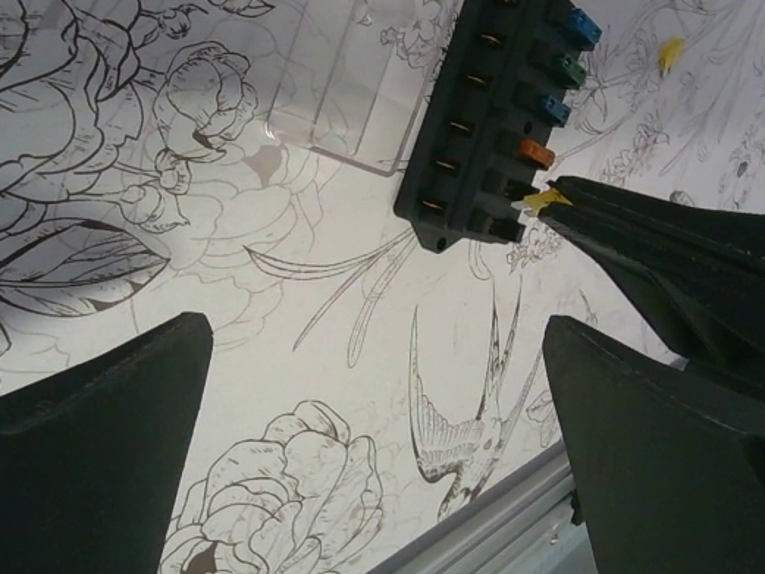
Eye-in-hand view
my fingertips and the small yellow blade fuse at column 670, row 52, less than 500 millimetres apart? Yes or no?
yes
